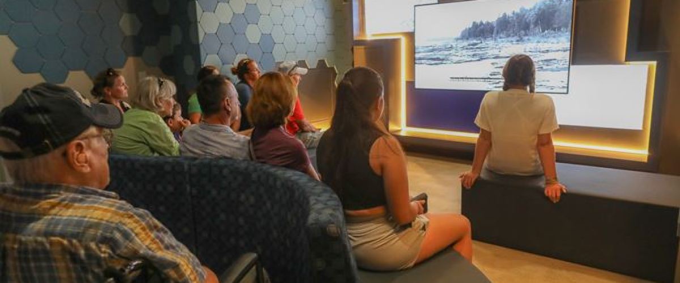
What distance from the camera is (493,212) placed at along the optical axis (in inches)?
105

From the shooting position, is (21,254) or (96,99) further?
(96,99)

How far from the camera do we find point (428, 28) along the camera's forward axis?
4.60 metres

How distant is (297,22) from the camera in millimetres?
4926

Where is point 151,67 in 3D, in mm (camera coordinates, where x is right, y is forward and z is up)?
(-1766, 4305, 691)

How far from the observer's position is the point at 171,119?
322 cm

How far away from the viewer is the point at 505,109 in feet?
8.21

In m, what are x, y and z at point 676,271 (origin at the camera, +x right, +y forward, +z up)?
(1.50, 2.05, -0.58)

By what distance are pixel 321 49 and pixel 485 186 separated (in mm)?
3055

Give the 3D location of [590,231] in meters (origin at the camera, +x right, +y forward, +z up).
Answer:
(1.30, 2.38, -0.46)

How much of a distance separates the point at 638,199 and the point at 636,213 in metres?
0.07

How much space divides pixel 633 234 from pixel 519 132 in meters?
0.72

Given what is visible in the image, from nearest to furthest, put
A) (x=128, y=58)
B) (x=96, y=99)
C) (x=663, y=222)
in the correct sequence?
(x=663, y=222), (x=96, y=99), (x=128, y=58)

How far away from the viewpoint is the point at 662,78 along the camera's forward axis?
3.26 meters

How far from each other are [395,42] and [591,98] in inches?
79.1

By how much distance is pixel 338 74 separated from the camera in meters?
5.49

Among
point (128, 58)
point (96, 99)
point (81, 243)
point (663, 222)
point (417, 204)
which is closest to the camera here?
point (81, 243)

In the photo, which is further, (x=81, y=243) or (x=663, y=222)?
(x=663, y=222)

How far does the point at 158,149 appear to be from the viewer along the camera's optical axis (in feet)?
7.80

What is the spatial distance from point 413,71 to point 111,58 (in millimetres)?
2901

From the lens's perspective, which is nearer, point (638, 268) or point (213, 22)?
point (638, 268)

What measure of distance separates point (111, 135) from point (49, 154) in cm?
129

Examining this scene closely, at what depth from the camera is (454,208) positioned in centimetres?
334
